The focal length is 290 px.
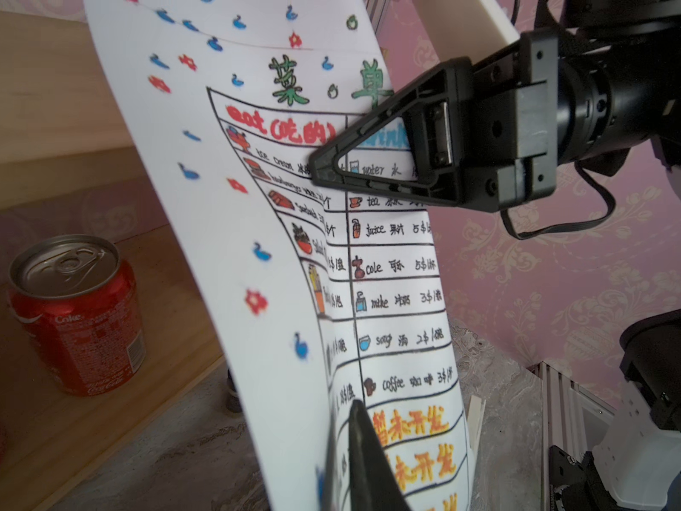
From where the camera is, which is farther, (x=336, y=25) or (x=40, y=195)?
(x=336, y=25)

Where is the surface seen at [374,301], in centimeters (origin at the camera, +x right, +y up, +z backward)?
(1.9, -2.5, -16.7)

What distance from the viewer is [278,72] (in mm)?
146

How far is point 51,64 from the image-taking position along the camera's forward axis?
0.507 ft

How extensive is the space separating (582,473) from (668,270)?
1.299 feet

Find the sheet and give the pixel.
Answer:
(241, 222)

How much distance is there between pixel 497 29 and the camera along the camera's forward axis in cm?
13.5

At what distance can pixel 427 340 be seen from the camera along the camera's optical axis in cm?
17.3

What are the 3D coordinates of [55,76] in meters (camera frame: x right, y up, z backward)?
(-0.149, 0.088, -0.146)

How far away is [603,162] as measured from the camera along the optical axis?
0.603 ft

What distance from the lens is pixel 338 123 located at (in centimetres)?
15.3

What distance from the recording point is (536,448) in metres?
0.567

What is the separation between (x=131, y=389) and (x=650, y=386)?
1.665ft

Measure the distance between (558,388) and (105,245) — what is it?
0.905 metres

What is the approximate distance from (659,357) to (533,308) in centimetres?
44.7

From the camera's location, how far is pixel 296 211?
12.5 centimetres

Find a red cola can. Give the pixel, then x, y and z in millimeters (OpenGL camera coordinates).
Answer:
(73,319), at (-164, -37, -175)

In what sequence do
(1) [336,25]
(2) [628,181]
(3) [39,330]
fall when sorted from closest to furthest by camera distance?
(1) [336,25] < (3) [39,330] < (2) [628,181]

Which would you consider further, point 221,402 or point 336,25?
point 221,402
